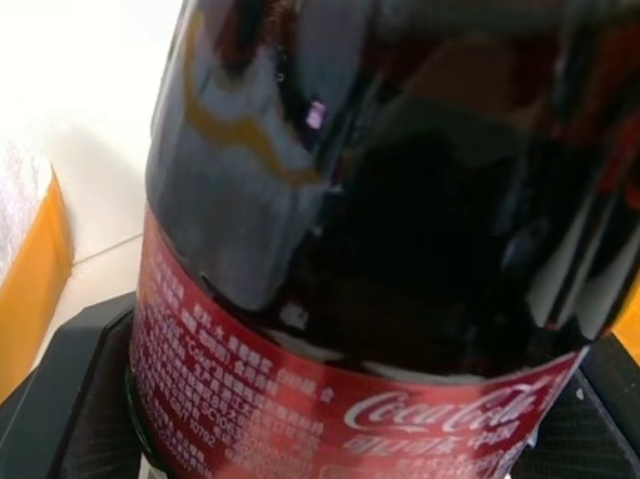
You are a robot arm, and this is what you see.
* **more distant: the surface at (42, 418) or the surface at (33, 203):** The surface at (33, 203).
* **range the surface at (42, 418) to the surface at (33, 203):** 10.9 cm.
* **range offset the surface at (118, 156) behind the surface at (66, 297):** 4.4 cm.
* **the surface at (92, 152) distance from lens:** 22.2 cm.
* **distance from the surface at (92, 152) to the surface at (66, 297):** 6.8 cm.
